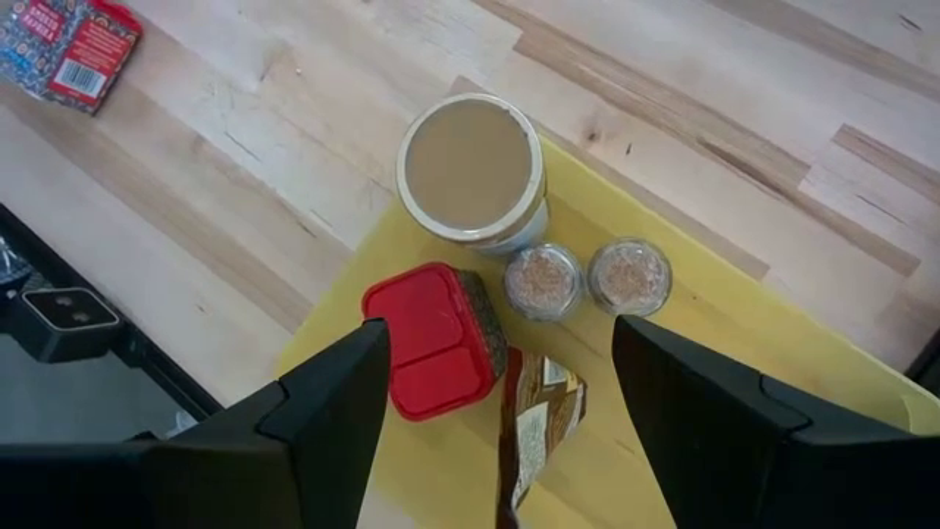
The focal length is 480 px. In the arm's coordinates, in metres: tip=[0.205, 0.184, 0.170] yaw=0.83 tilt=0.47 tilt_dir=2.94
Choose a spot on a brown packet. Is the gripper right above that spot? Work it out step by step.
Brown packet: at (547, 391)
Going straight down, the gripper lands at: (554, 311)
Gap right in the image ≈ -0.004 m
Gap up in the image ≈ -0.039 m
Image right, in the arm's axes = (cos(yaw), sin(yaw)) = (cos(0.83), sin(0.83)) = (0.675, 0.738)
Image up, in the arm's axes = (-sin(yaw), cos(yaw)) = (-0.738, 0.675)
Move = gap right * image right + gap up * image up = -0.004 * (0.675, 0.738) + (-0.039) * (-0.738, 0.675) = (0.026, -0.029) m
New position = tip + move = (0.205, 0.184) + (0.026, -0.029) = (0.231, 0.155) m
Distance to move = sqrt(0.026^2 + (-0.029)^2) = 0.039 m
Lined up (within 0.02 m)? 0.039 >= 0.02, so no
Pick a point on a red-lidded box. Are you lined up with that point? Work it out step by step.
Red-lidded box: at (432, 306)
Going straight down, the gripper lands at: (554, 311)
Gap right in the image ≈ -0.052 m
Gap up in the image ≈ 0.002 m
Image right, in the arm's axes = (cos(yaw), sin(yaw)) = (cos(0.83), sin(0.83)) = (0.675, 0.738)
Image up, in the arm's axes = (-sin(yaw), cos(yaw)) = (-0.738, 0.675)
Move = gap right * image right + gap up * image up = -0.052 * (0.675, 0.738) + 0.002 * (-0.738, 0.675) = (-0.037, -0.037) m
New position = tip + move = (0.205, 0.184) + (-0.037, -0.037) = (0.168, 0.147) m
Distance to move = sqrt((-0.037)^2 + (-0.037)^2) = 0.052 m
Lined up (within 0.02 m)? 0.052 >= 0.02, so no
